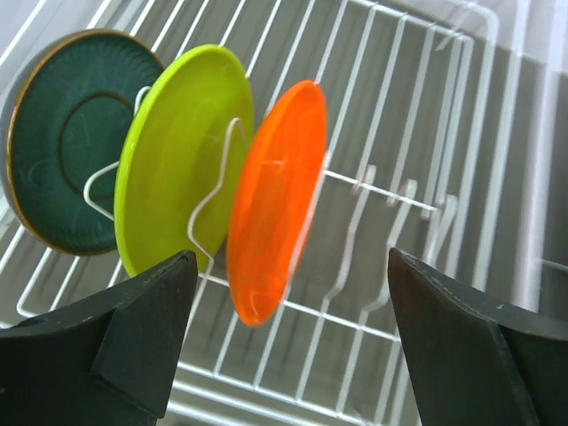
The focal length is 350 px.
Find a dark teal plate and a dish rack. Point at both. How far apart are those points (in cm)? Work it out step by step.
Dark teal plate: at (66, 117), depth ≈ 17.7 cm
Dish rack: at (406, 80), depth ≈ 34.6 cm
Offset across the image ≈ 24.8 cm
Depth offset = 34.6 - 17.7 = 16.9 cm
Distance = √(offset across the image² + depth offset²) = √(24.8² + 16.9²) = 30.0 cm
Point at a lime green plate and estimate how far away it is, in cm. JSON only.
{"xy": [170, 159], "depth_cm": 18.4}
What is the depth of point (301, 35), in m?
0.343
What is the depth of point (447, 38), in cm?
36.6
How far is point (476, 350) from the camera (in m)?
0.076
